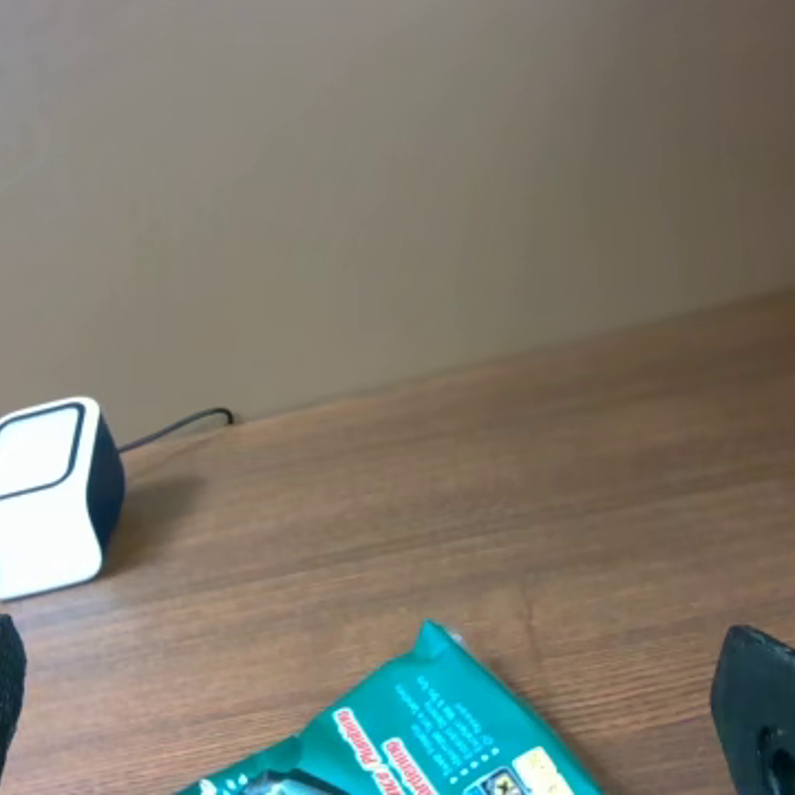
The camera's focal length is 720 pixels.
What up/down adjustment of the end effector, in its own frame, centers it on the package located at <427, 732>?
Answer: down 156 mm
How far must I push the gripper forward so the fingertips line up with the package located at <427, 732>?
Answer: 120 mm
